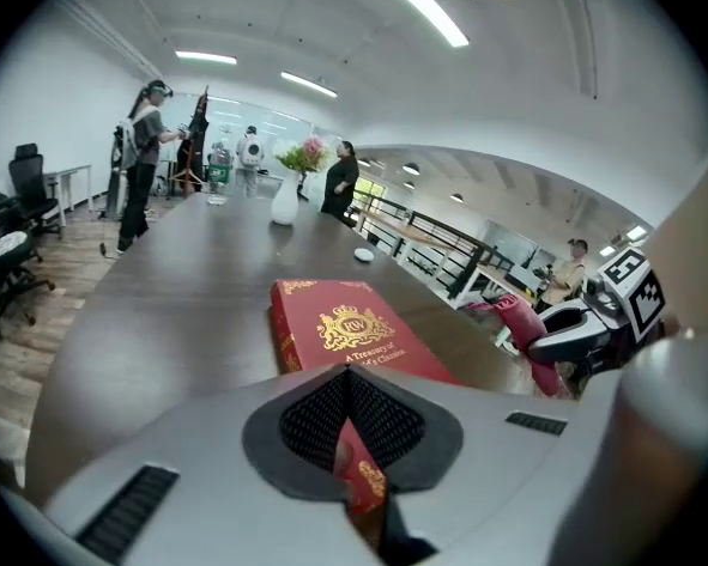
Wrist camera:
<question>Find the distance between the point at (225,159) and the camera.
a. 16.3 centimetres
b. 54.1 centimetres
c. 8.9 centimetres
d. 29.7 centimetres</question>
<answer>b</answer>
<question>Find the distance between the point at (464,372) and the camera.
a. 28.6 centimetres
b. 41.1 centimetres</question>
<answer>a</answer>
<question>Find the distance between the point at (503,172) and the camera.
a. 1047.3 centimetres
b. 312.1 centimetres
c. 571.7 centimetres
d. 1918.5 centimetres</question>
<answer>b</answer>
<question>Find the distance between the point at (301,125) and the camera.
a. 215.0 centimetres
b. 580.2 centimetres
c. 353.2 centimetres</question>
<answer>c</answer>
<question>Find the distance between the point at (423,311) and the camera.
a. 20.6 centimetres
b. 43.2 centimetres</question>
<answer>b</answer>
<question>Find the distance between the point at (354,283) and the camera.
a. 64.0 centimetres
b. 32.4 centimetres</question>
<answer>b</answer>
